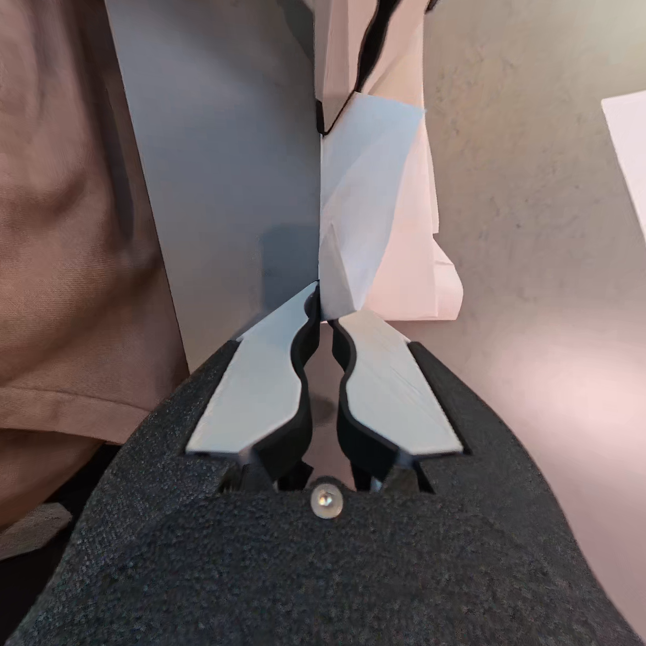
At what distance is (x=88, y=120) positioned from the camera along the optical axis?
16.1 cm

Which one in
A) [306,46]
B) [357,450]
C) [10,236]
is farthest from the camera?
[306,46]

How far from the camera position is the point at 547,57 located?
0.179 metres

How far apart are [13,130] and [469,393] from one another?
227 mm

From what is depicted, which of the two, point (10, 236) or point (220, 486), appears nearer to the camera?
point (220, 486)

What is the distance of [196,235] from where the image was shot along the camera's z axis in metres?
0.149

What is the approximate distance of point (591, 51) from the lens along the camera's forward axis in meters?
0.183

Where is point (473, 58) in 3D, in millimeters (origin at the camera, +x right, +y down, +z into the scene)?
(93, -164, 172)

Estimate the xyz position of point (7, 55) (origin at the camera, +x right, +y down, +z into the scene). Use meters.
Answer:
(-0.159, -0.135, 0.143)

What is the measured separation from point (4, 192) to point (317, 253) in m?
0.148

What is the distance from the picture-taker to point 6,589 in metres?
0.189

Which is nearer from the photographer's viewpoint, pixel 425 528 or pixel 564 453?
pixel 425 528

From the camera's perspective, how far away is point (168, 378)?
18.5cm

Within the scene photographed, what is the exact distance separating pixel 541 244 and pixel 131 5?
0.264 m

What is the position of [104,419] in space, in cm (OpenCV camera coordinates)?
(-12.4, 5.4, 16.4)

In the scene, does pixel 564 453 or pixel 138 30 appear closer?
pixel 138 30

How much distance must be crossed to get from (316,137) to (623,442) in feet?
0.846

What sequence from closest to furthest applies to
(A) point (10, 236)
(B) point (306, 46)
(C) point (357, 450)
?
(C) point (357, 450)
(A) point (10, 236)
(B) point (306, 46)

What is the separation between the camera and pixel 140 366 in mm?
178

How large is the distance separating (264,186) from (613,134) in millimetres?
229

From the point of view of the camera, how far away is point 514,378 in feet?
0.549

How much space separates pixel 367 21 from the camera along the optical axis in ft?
0.386

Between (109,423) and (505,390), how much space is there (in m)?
0.229
